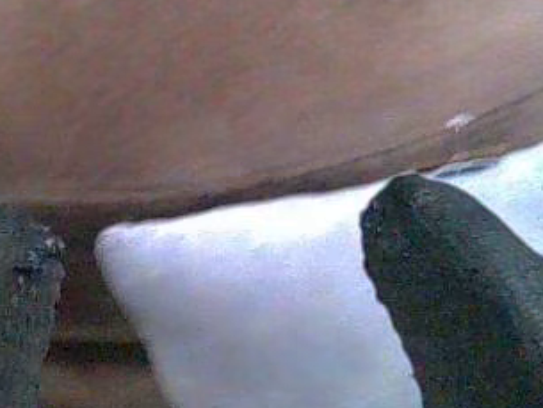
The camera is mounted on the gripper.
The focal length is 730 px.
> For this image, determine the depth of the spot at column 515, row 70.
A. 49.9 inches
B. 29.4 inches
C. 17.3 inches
C
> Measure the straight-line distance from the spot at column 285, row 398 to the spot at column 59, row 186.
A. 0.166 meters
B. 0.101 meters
A
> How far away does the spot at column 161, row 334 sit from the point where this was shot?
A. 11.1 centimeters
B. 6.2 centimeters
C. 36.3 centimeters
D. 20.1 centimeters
C
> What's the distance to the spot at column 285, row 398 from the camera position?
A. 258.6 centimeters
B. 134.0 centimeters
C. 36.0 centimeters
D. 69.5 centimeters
C
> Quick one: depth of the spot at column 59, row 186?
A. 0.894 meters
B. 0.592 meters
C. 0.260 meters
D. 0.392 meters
D
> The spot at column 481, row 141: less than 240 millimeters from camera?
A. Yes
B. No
B
